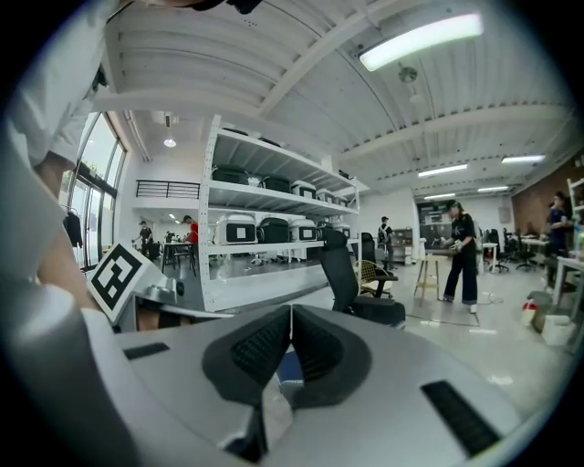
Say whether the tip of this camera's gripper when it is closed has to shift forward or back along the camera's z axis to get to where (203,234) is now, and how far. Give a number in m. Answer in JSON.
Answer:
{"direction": "forward", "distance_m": 0.636}

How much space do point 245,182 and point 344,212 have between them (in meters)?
1.362

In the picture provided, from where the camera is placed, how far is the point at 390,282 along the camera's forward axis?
1466 millimetres

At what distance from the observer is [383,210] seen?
4.382 m

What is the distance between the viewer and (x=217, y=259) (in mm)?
5154

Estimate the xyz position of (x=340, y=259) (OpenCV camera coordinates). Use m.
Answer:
(0.415, 0.214, 1.161)

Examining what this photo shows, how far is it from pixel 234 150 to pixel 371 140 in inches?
99.93

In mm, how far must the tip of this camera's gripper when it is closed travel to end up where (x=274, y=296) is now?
1031

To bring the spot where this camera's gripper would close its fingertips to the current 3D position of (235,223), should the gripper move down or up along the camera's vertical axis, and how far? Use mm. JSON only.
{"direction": "up", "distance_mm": 139}

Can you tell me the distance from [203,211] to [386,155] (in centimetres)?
360.0

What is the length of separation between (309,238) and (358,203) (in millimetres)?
1061

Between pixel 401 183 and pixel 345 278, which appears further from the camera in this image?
pixel 401 183

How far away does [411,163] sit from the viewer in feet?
8.613

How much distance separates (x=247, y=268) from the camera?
3.798 metres

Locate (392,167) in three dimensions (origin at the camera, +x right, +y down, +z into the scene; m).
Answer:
(2.638, -1.798, 2.981)

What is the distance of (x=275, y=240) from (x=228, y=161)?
930mm

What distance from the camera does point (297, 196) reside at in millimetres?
1207

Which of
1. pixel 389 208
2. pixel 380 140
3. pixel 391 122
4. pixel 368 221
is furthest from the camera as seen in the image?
pixel 368 221

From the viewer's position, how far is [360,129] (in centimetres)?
192.1

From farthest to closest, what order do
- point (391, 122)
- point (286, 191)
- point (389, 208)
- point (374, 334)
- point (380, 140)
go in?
point (389, 208) → point (380, 140) → point (391, 122) → point (286, 191) → point (374, 334)

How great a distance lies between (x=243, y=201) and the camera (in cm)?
123.1

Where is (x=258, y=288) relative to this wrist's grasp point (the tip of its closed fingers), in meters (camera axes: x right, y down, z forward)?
(-0.285, 0.400, 0.998)

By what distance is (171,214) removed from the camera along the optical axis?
5.793m

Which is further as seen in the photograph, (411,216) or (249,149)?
(411,216)

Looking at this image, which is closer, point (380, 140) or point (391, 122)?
point (391, 122)

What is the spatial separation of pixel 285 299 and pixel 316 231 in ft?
3.456

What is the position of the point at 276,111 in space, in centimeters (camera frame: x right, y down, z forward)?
(-24.6, -176.1, 157.5)
